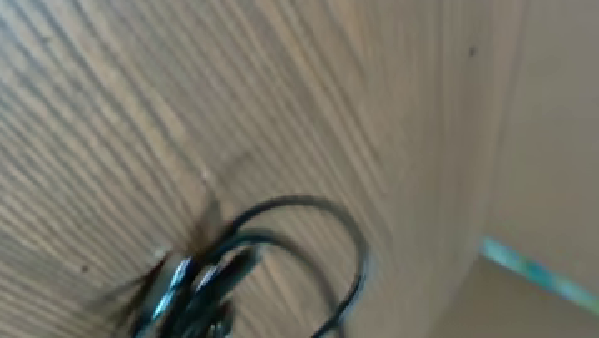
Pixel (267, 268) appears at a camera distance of 34.9 cm.
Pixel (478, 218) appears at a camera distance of 91.4 cm.
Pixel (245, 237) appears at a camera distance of 30.5 cm.
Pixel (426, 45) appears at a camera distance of 40.4 cm.
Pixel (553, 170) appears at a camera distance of 78.4 cm.
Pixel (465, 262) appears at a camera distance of 100.5 cm.
